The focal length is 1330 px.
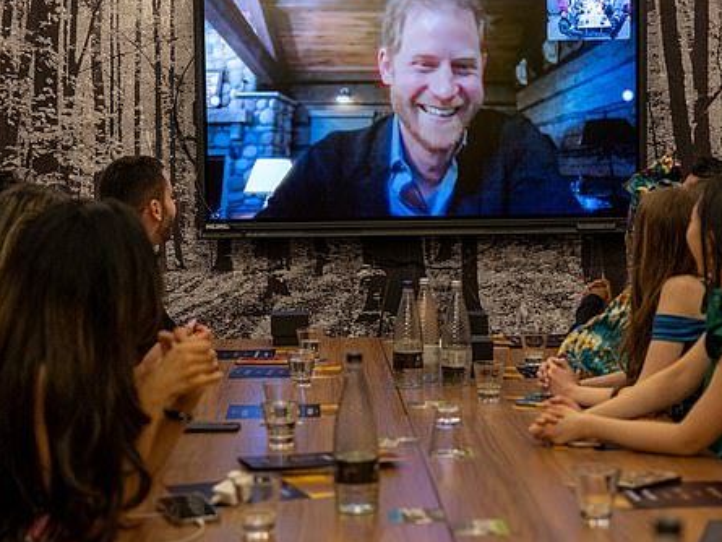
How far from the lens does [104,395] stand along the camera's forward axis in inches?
81.4

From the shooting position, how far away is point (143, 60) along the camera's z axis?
6.01 m

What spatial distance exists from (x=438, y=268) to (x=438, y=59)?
0.95 meters

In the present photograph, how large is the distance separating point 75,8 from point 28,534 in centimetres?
427

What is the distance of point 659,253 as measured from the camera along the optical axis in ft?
11.1

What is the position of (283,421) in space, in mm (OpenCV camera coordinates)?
(-165, 319, 2830)

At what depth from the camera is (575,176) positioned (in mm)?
5972

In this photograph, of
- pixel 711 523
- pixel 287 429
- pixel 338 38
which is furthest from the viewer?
pixel 338 38

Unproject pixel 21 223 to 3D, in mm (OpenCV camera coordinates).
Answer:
(-601, -85, 2378)

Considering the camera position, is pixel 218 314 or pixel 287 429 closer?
pixel 287 429

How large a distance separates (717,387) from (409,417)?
78cm

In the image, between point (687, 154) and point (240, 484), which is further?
point (687, 154)

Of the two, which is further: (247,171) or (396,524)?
(247,171)

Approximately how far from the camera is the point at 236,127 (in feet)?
19.4

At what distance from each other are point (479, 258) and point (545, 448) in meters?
3.39

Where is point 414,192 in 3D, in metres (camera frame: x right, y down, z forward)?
(0.24, -0.35, 5.99)

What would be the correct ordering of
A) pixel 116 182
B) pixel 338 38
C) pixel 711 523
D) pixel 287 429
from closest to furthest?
pixel 711 523, pixel 287 429, pixel 116 182, pixel 338 38

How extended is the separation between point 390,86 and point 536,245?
100cm

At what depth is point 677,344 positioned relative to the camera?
10.3 feet

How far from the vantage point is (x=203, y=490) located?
7.84 ft

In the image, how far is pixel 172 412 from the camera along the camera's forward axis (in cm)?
309

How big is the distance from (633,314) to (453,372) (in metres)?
0.55

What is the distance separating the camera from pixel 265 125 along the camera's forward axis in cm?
591
